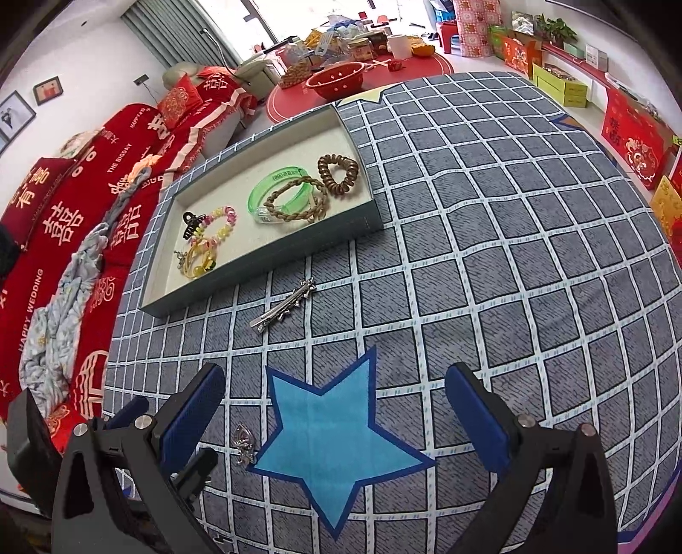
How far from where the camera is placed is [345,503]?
0.425 ft

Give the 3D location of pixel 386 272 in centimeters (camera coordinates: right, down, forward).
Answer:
(3.9, -1.4, 19.0)

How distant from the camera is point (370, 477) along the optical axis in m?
0.133

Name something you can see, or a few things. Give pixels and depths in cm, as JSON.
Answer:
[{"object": "silver hair clip", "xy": [284, 310], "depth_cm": 20.6}, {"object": "tablecloth", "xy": [490, 239], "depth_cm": 16.5}, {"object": "tray", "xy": [367, 222], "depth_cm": 19.6}, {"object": "blue star", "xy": [337, 439], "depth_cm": 15.3}]

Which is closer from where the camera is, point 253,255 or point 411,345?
point 411,345

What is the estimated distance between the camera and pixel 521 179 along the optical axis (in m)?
0.174

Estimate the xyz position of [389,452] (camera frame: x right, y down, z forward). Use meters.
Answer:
(0.034, 0.099, 0.137)

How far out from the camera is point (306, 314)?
20.0 centimetres

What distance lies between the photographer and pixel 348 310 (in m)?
0.188

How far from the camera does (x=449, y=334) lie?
0.507 feet

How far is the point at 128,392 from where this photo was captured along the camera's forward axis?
0.850ft

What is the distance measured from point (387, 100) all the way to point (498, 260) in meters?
0.292

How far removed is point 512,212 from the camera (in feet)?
0.551

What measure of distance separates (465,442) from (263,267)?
0.208 metres

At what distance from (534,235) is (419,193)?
10.5cm

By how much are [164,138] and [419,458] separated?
227.9cm

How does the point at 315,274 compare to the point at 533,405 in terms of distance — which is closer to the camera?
the point at 533,405

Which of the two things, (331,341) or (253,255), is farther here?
(253,255)
